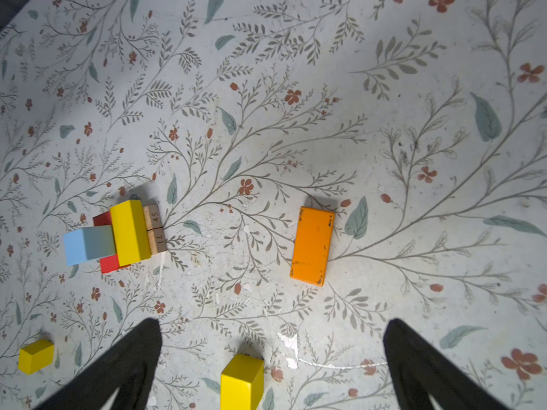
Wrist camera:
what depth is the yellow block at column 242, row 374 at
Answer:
198 mm.
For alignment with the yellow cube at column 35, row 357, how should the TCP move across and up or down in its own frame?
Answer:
Left by 307 mm; down by 220 mm.
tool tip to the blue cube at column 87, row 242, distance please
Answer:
215 mm.
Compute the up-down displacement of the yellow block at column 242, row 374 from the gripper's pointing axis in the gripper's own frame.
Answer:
Down by 128 mm.
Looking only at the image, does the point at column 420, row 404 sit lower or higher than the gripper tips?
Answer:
Lower.
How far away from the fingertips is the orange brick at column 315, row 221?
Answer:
107 mm.
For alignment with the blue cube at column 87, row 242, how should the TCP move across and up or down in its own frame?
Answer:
Left by 174 mm; down by 45 mm.
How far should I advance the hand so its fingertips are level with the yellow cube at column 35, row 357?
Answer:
122 mm.
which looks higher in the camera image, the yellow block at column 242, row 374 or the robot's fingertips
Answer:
The robot's fingertips.
